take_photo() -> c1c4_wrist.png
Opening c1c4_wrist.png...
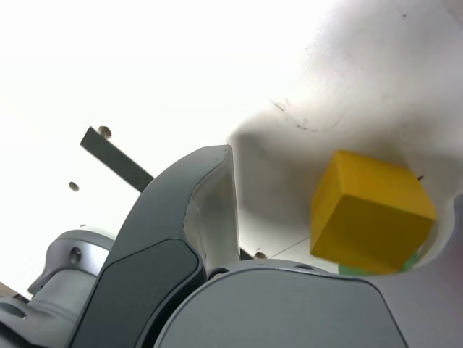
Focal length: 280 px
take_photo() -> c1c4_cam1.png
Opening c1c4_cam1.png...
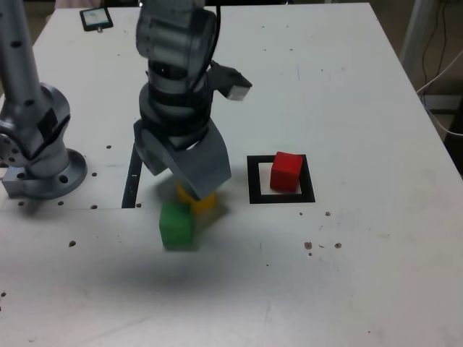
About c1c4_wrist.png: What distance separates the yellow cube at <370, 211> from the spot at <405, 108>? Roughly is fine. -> 0.05 meters
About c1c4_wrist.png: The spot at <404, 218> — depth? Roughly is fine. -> 0.11 meters
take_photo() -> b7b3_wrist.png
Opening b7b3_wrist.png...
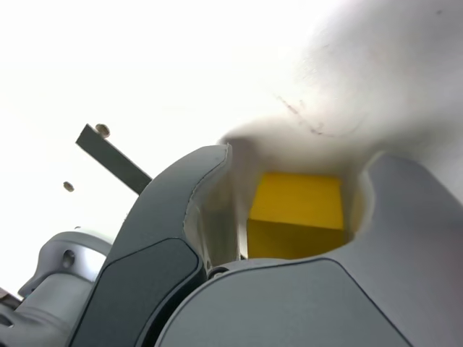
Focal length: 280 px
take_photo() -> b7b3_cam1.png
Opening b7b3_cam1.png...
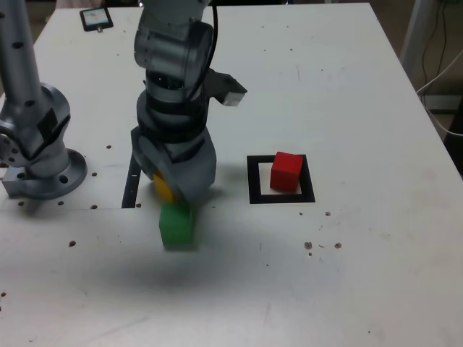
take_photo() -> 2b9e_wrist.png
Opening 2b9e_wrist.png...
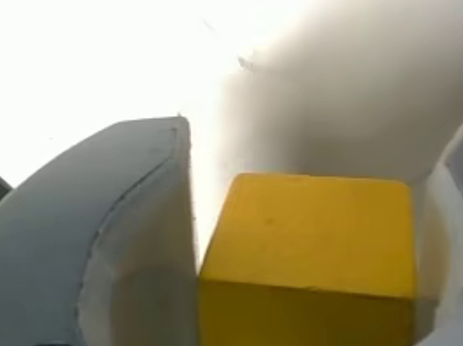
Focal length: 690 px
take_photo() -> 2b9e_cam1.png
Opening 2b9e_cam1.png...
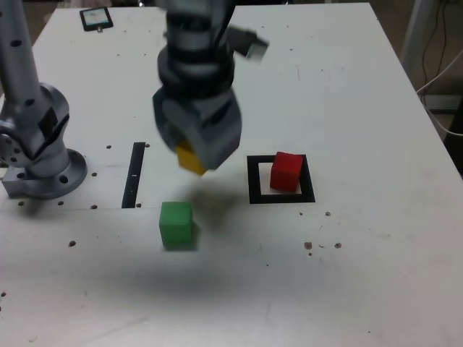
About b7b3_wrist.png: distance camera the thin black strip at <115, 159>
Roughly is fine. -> 0.18 meters
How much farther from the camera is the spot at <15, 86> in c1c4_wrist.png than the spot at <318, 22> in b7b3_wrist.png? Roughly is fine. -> 0.07 meters
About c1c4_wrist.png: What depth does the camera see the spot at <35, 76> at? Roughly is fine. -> 0.17 meters
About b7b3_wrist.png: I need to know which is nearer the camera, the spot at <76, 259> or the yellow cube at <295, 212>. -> the yellow cube at <295, 212>
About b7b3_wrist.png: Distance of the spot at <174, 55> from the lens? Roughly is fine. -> 0.13 meters
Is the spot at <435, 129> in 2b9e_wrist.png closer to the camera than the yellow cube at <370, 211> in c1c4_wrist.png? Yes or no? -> no
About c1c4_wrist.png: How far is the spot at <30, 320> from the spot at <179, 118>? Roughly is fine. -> 0.17 meters
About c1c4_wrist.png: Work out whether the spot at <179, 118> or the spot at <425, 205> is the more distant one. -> the spot at <179, 118>
